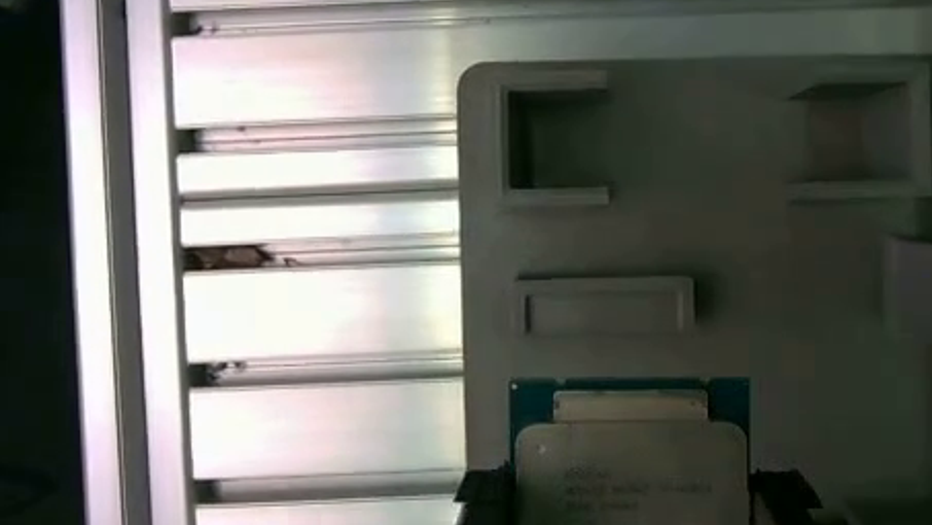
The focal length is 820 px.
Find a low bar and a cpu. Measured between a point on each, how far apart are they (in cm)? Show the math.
Low bar: pixel (607, 303), depth ≈ 25.7 cm
Cpu: pixel (624, 521), depth ≈ 14.3 cm
Gap in the image plane ≈ 2.3 cm
Depth gap = 25.7 - 14.3 = 11.4 cm
Distance = √(gap in the image plane² + depth gap²) = √(2.3² + 11.4²) = 11.6 cm
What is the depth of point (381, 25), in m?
0.274
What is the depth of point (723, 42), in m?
0.275
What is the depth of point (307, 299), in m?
0.275
